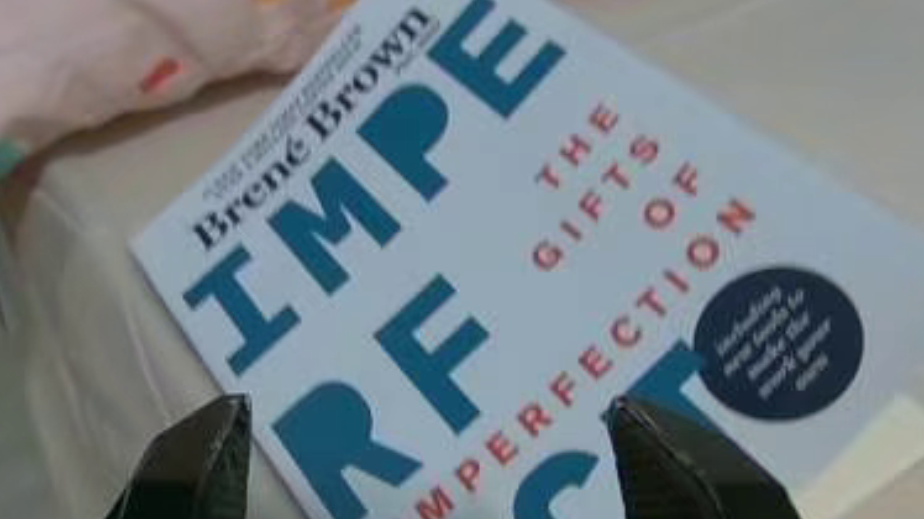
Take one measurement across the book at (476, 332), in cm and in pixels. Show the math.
Physical size ≈ 14.6 cm
Edges: (280, 474), (755, 131)
Size in pixels = √((755 − 280)² + (474 − 131)²) = 586 px
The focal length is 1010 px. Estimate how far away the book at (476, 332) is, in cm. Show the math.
Distance = focal length × physical size / size in pixels = 1010 × 14.6 / 586 = 25.2 cm
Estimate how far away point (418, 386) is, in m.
0.262
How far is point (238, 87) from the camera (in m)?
0.386
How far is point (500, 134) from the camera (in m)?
0.279
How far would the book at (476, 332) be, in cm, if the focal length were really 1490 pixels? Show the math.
Distance = focal length × physical size / size in pixels = 1490 × 14.6 / 586 = 37.1 cm
